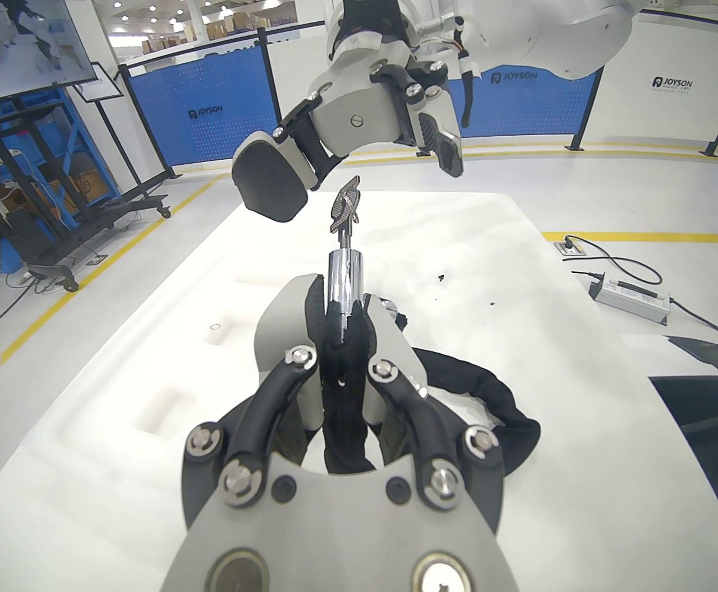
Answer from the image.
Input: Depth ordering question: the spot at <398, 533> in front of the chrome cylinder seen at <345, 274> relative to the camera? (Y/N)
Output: Y
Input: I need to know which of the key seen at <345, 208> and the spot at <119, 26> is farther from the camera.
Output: spot at <119, 26>
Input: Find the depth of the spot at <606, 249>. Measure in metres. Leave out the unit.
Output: 1.346
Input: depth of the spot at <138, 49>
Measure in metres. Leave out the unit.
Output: 2.628
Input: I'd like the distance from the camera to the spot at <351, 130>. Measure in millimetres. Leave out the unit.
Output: 176
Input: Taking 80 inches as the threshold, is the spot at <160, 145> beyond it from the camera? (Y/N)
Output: Y
